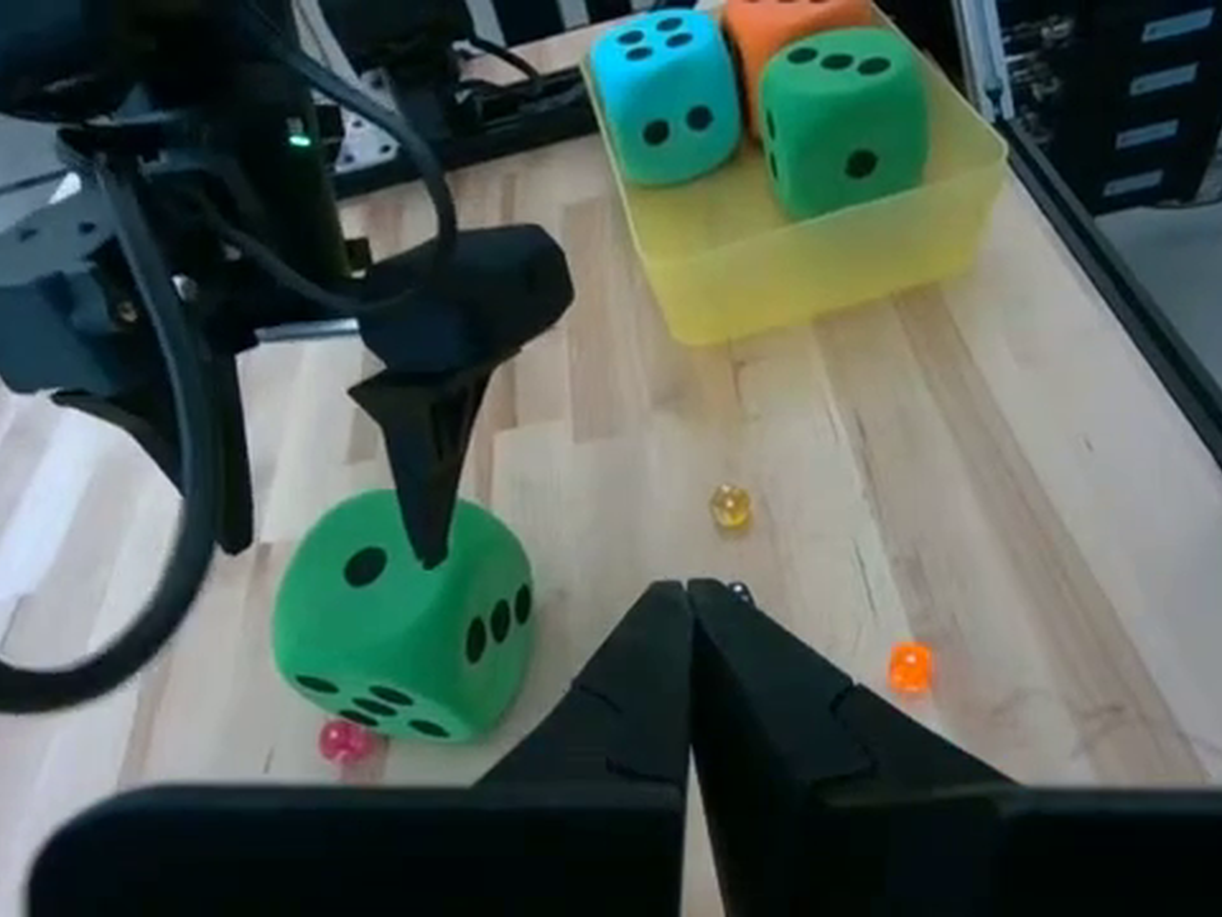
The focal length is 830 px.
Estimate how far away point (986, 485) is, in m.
0.36
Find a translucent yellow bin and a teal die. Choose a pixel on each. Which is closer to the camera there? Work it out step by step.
Translucent yellow bin: at (749, 271), depth ≈ 41.7 cm
Teal die: at (660, 62), depth ≈ 49.4 cm
Comparison: 41.7 < 49.4
Closer: translucent yellow bin
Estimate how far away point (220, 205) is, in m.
0.23
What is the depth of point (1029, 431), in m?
0.37
